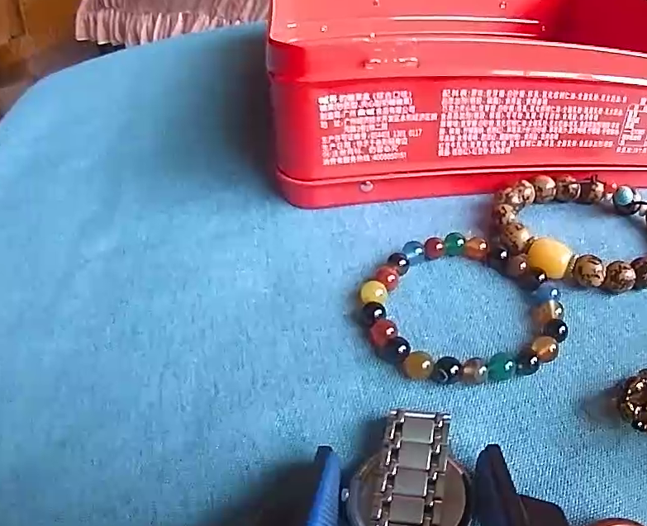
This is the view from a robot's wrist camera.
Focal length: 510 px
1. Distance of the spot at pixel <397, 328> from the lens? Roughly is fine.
15 centimetres
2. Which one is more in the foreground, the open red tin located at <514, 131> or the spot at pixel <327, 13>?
the open red tin located at <514, 131>
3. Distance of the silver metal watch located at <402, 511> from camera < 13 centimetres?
yes
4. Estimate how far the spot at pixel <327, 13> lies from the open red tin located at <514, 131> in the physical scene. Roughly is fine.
23 centimetres
